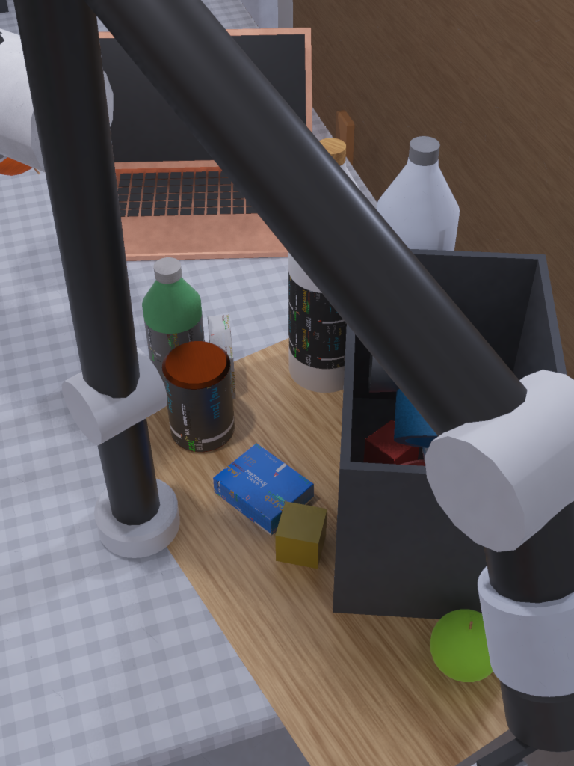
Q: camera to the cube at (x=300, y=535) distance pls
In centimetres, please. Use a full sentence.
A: Seen from the camera, the cube at (x=300, y=535) lies at a depth of 97.4 centimeters.
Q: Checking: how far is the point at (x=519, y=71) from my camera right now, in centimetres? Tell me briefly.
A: The point at (x=519, y=71) sits 145.0 centimeters from the camera.
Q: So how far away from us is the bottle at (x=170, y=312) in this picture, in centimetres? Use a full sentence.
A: Looking through the camera, the bottle at (x=170, y=312) is about 108.1 centimeters away.
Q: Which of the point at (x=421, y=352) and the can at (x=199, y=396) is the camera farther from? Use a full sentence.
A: Of the pair the point at (x=421, y=352) and the can at (x=199, y=396), the one farther out is the can at (x=199, y=396).
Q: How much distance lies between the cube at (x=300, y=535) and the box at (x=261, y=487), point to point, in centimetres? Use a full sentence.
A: Taking depth into account, the cube at (x=300, y=535) and the box at (x=261, y=487) are 8.7 centimeters apart.
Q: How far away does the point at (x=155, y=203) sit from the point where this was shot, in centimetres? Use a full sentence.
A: The point at (x=155, y=203) appears at a camera distance of 142.9 centimeters.
